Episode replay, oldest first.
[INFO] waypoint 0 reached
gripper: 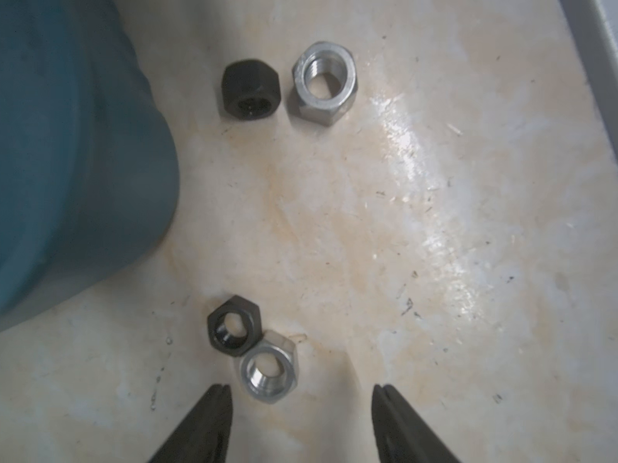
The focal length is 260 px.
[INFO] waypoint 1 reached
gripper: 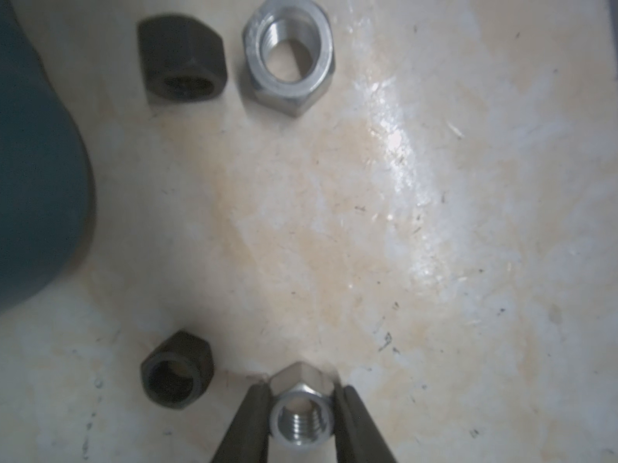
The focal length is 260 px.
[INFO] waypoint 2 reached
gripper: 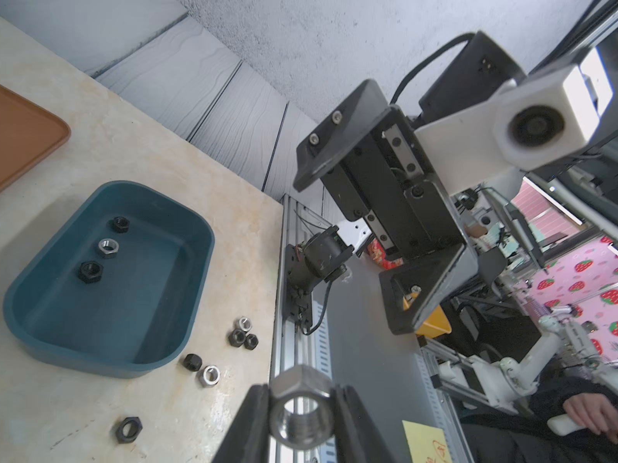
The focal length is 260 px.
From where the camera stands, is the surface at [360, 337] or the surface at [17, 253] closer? the surface at [17, 253]
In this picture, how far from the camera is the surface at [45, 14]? ~50.6 centimetres
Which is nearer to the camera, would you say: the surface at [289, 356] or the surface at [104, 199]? the surface at [104, 199]
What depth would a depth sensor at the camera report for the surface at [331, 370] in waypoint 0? ~11.1 centimetres
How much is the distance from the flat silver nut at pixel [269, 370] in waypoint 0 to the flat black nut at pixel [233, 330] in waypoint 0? ~2.3 centimetres
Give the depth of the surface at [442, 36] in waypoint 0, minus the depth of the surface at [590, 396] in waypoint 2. -53.0 centimetres
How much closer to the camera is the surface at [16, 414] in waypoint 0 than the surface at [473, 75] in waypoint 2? 9.7 centimetres
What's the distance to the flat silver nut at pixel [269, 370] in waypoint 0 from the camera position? ~11.2 centimetres
